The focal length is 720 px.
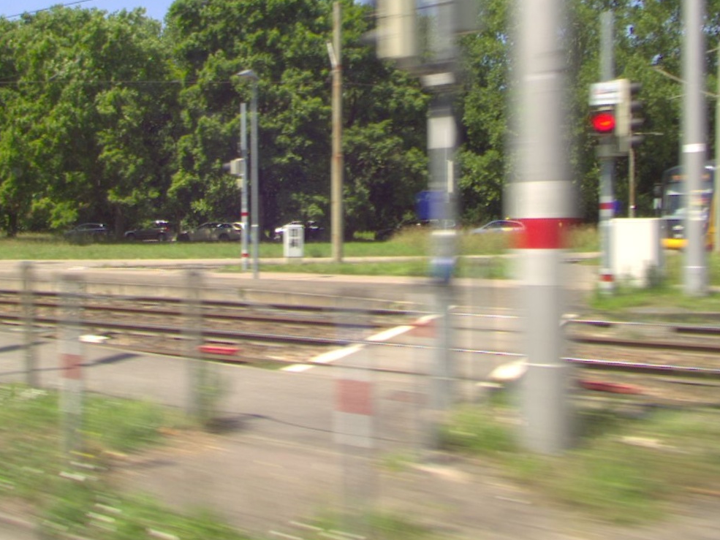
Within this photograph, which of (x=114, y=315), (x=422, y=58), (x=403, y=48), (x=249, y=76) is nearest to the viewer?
(x=403, y=48)

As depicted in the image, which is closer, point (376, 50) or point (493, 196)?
point (376, 50)

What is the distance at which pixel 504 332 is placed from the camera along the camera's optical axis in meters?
9.63

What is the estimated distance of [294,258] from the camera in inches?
801

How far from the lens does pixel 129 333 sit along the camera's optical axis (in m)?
10.0

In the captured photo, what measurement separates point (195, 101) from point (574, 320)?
3188cm

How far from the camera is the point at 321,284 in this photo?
14682 millimetres

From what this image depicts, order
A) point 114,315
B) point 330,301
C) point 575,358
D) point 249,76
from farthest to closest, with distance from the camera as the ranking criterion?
point 249,76 → point 330,301 → point 114,315 → point 575,358

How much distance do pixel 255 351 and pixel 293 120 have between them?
30627 mm

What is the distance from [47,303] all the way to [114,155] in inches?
1098

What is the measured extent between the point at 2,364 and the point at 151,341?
9.89ft

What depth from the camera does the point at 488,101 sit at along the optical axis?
215ft

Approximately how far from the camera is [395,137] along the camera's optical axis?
126 feet

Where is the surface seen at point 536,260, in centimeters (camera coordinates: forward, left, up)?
(419, -98, 6)

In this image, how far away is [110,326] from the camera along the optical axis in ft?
33.5

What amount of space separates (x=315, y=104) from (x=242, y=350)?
101 ft

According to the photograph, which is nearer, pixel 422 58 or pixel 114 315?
pixel 422 58

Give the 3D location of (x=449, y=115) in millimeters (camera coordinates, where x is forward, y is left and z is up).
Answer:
(5021, -611, 1031)

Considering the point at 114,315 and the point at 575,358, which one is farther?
the point at 114,315

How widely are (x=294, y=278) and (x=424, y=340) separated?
1269cm

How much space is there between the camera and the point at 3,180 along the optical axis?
157 ft

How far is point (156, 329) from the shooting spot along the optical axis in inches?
390

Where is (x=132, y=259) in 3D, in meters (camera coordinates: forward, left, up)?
(25.90, 8.44, 0.39)
